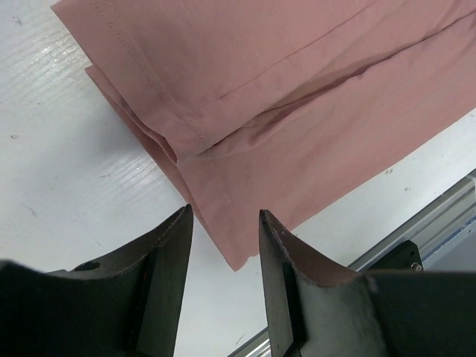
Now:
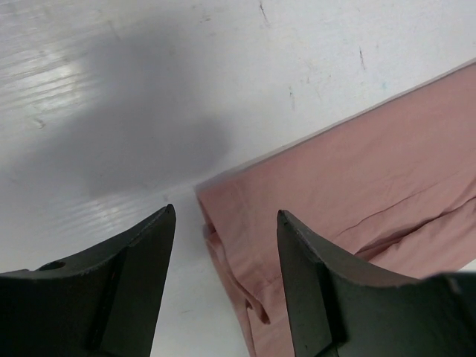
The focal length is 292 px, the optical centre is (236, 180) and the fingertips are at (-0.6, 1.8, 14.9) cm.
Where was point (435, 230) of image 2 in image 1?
[415, 54]
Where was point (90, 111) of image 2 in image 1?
out of view
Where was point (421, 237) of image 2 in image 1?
[395, 65]
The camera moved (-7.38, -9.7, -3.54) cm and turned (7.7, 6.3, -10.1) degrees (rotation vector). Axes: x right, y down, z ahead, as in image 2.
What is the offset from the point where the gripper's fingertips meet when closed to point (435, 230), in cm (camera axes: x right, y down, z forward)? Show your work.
Same point in image 1: (415, 54)
Lens distortion: small
Without the rotation = (415, 54) rotated by (-7.7, -6.3, 10.1) degrees = (382, 131)
Shift in y = 131 - 230 = -99 px
Pixels from centre = 131 - 180 = -49 px
Depth = (focal length * move down - pixels from centre * move ahead) / shift = (292 * (-9.7) - (-49) * (-3.54)) / (-99) = (-2832.4 - 173.46) / (-99) = -3005.86 / (-99) = 30.4 cm
Right of the camera ≈ 21.0 cm
Down from the camera ≈ 5.2 cm
From the fingertips = (right, down, depth) - fingertips = (21.0, 5.2, 30.4) - (-0.6, 1.8, 14.9) = (21.6, 3.4, 15.5) cm
Is that point where the fingertips would close? no
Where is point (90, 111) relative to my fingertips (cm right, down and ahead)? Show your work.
Same point in image 1: out of view, so can't triangulate
Depth by eye ≈ 15.8 cm
Right of the camera = (x - centre x) * depth / focal length = (90 - 236) * 15.8 / 292 = -7.9 cm
Down from the camera = (y - centre y) * depth / focal length = (111 - 180) * 15.8 / 292 = -3.7 cm
From the fingertips = (right, down, depth) - fingertips = (-7.9, -3.7, 15.8) - (-0.6, 1.8, 14.9) = (-7.3, -5.5, 0.9) cm
Is that point where the fingertips would close? no
